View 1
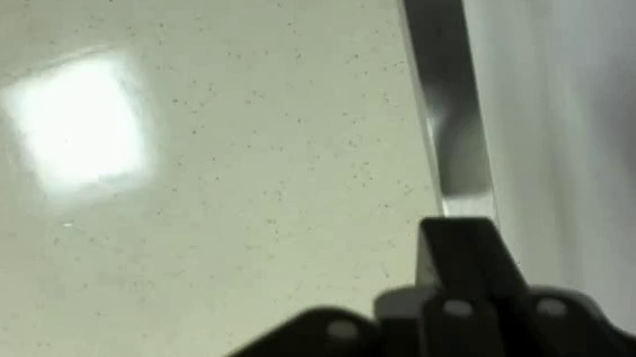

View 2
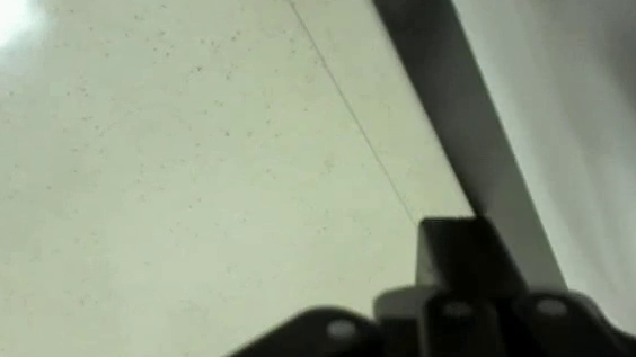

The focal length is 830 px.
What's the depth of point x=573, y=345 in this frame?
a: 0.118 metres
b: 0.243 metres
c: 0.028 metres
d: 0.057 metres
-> a
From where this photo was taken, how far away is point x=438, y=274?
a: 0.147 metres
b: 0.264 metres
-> a
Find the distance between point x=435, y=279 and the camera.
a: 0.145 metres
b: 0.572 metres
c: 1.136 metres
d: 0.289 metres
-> a
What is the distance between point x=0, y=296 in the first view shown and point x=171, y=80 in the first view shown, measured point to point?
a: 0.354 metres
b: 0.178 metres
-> a
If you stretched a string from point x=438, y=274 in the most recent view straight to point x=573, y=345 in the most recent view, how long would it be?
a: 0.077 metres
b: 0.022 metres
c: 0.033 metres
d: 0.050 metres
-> c
